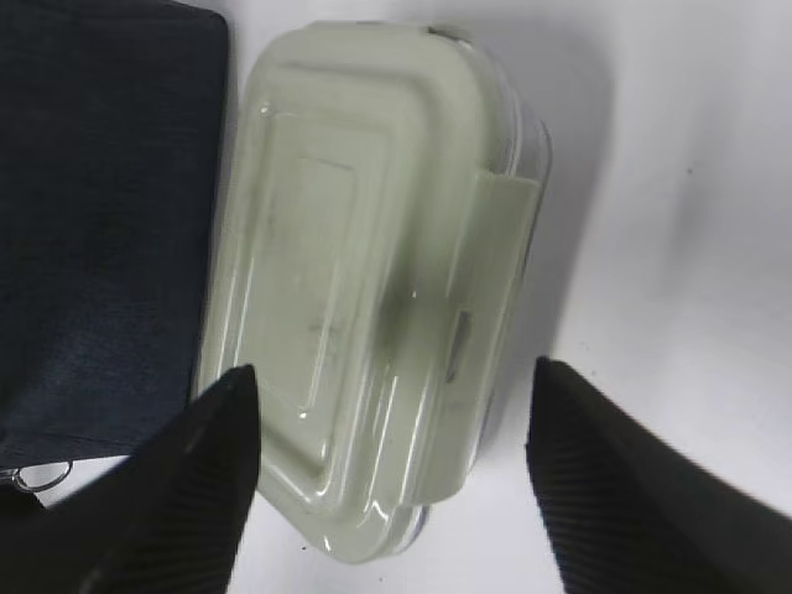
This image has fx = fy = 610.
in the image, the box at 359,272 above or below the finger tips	above
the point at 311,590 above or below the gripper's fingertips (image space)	below
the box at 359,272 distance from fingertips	5.1 cm
